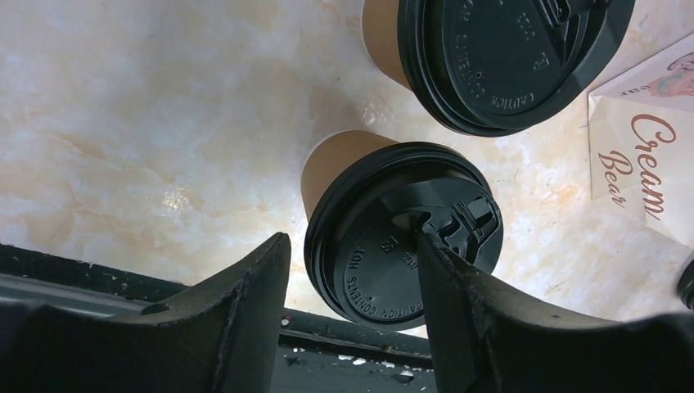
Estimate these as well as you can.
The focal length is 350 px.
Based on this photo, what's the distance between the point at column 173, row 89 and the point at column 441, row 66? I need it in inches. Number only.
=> 5.5
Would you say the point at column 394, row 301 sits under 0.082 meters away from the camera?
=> no
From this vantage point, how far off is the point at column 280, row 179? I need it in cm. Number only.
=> 22.2
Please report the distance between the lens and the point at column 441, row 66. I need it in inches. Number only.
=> 4.8
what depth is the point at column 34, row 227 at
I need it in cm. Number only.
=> 18.8
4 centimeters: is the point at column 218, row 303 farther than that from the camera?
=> yes
